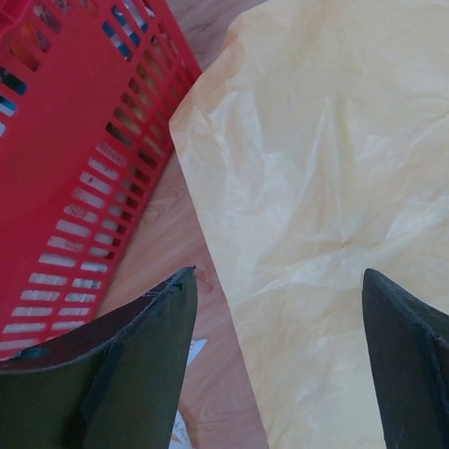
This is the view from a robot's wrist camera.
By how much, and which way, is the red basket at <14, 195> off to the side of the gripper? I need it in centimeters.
19.0 centimeters to the left
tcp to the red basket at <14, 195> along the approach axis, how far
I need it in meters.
approximately 0.115 meters
